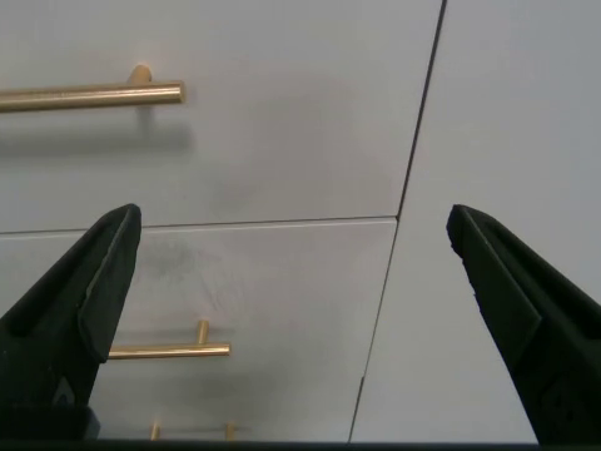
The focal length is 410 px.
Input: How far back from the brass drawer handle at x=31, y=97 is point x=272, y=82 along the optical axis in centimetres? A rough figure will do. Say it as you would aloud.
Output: Four centimetres.
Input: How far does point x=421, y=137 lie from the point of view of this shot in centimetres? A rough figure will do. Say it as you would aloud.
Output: Twenty-three centimetres.
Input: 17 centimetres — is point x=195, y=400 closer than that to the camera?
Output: No.
